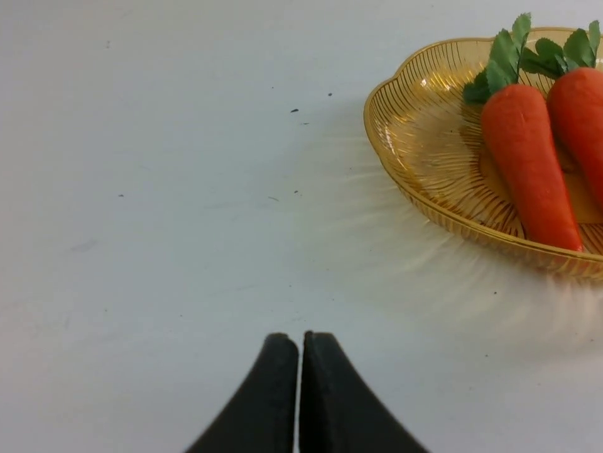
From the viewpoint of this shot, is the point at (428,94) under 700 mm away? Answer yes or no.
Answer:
Yes.
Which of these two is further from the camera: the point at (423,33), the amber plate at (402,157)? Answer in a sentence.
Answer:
Out of the point at (423,33) and the amber plate at (402,157), the one further from the camera is the point at (423,33).
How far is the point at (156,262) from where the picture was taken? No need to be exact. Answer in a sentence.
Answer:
From the viewpoint of this photo, the point at (156,262) is 302 mm away.
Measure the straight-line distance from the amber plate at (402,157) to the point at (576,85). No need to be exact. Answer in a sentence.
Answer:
Measured in 3D, the distance from the amber plate at (402,157) to the point at (576,85) is 109 mm.
